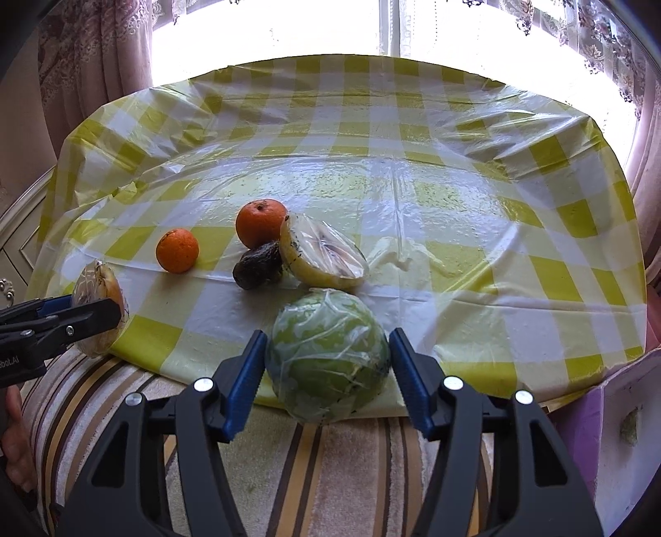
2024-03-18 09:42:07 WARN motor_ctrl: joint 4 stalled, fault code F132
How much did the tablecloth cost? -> The photo can't show its price.
Distance from camera to the green fruit @ (329, 355): does it exceed 6.1 inches? -> No
Out of the spot at pixel (381, 157) and the spot at pixel (351, 111), which is closer in? -> The spot at pixel (381, 157)
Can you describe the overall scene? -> Several pieces of produce rest on a shiny checked cloth in front of a curtained window. A gripper with blue-tipped jaws is around a round green item in clear wrap, and another gripper at the left holds a wrapped item. Striped fabric is visible along the bottom.
Would the spot at pixel (374, 276) be farther from the viewpoint than the spot at pixel (407, 114)? -> No
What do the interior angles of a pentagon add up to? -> 540 degrees
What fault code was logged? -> F132
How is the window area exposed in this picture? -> The window is overexposed, with bright daylight washing it out to white.
